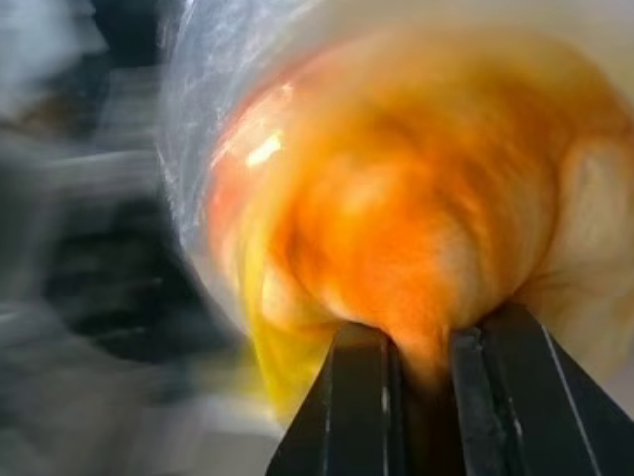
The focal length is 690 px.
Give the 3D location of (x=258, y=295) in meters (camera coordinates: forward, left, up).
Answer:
(0.089, 0.007, -0.008)

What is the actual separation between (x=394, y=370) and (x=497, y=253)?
0.71 inches

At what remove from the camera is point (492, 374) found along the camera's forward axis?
7.1cm

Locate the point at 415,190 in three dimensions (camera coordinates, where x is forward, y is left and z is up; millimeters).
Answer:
(78, -11, 5)

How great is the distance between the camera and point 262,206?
9.1cm

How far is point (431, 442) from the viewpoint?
75 mm

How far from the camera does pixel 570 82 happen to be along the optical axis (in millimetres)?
94

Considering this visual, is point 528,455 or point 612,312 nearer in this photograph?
point 528,455

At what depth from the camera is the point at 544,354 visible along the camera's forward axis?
0.071 m

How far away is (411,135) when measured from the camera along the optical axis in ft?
0.272

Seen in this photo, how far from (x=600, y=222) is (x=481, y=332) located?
0.026 metres

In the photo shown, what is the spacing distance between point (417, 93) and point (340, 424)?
4.3cm

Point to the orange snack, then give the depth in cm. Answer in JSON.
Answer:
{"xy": [443, 199], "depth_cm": 7.7}

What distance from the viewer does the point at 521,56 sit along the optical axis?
0.094 meters

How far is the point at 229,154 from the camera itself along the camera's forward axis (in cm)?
9.9

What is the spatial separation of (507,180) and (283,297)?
0.103 feet

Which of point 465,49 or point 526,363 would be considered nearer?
point 526,363
